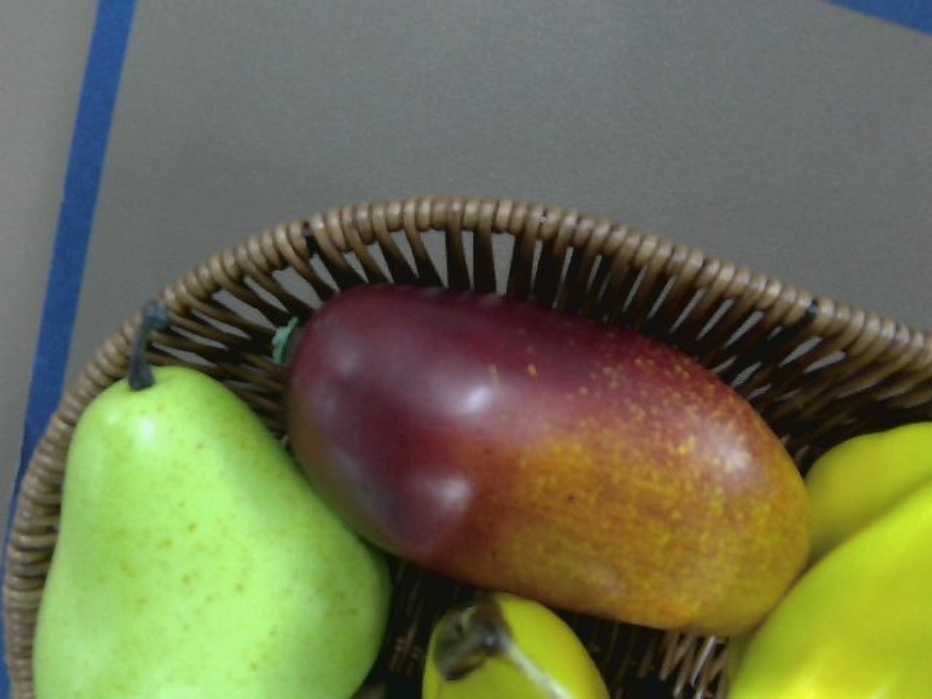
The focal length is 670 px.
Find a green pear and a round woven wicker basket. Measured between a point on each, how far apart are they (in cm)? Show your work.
Green pear: pixel (206, 581), depth ≈ 12.9 cm
Round woven wicker basket: pixel (830, 370), depth ≈ 14.9 cm
Offset in the image plane ≈ 13.7 cm
Depth offset = 14.9 - 12.9 = 2.0 cm
Distance = sqrt(offset in the image plane^2 + depth offset^2) = sqrt(13.7^2 + 2.0^2) = 13.8 cm
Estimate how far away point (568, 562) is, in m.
0.127
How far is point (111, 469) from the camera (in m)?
0.129
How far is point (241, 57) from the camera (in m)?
0.176
